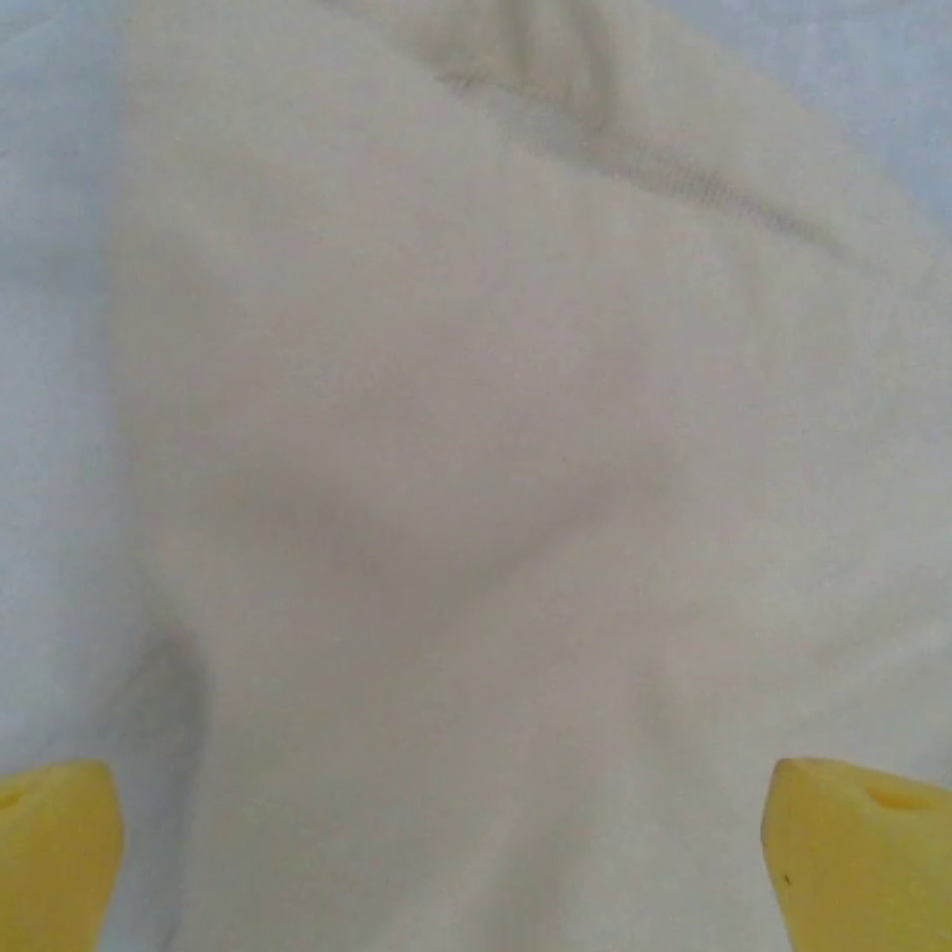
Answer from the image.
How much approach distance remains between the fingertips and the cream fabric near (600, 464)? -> 97 millimeters
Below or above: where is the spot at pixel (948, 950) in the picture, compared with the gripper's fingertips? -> below
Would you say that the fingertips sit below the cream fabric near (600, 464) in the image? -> yes
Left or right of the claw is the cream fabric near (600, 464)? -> right
